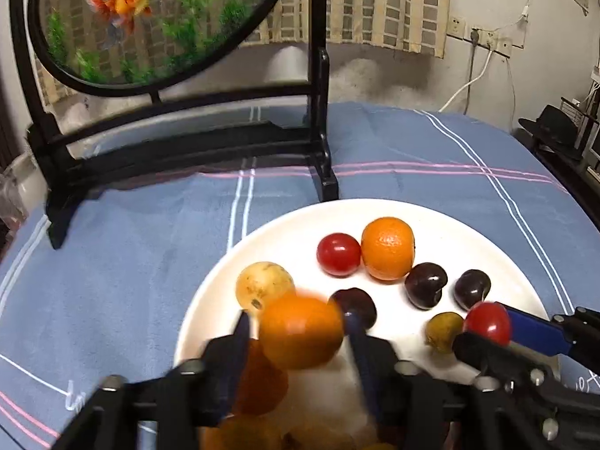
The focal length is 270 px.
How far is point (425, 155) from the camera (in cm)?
31.5
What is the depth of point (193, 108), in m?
0.240
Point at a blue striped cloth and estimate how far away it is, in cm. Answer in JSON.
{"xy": [120, 253], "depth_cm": 22.4}
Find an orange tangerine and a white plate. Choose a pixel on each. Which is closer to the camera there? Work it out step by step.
Orange tangerine: at (301, 333), depth ~ 9.9 cm
White plate: at (494, 252), depth ~ 18.2 cm
Depths: 9.9 < 18.2
Answer: orange tangerine
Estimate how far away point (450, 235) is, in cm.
20.3
